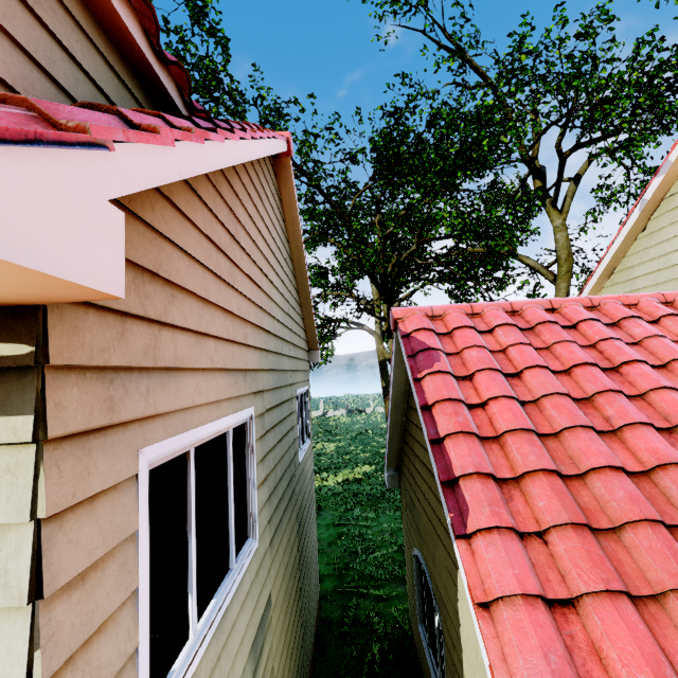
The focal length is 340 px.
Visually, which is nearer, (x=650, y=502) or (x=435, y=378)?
(x=650, y=502)

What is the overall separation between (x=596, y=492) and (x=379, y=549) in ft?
32.7

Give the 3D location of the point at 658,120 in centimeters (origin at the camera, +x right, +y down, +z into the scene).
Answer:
(1388, -951, 1473)

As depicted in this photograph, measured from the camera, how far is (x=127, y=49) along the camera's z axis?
2.38 meters

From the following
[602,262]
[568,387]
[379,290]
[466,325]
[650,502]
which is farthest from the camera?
[379,290]

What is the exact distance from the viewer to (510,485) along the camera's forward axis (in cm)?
290

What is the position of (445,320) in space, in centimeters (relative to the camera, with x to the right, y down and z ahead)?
(150, -26, 479)

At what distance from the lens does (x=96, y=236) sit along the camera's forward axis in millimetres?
1028

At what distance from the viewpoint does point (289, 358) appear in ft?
20.1

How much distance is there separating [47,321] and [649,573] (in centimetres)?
371

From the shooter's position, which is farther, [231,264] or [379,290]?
[379,290]

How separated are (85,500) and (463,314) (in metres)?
4.59

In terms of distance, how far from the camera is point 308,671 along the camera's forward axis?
242 inches

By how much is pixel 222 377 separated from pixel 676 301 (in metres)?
6.12

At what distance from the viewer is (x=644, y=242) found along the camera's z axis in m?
6.73

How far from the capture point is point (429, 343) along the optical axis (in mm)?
4262

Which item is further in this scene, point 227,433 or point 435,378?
point 435,378

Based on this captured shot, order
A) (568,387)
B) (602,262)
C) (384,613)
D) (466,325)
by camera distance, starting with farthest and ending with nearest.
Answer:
1. (384,613)
2. (602,262)
3. (466,325)
4. (568,387)

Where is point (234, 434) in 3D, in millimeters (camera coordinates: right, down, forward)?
(-963, 884, 3127)

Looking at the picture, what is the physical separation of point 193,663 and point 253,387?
84.8 inches

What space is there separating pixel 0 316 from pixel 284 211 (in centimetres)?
556

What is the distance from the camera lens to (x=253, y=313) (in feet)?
12.5

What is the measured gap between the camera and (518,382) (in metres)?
3.79
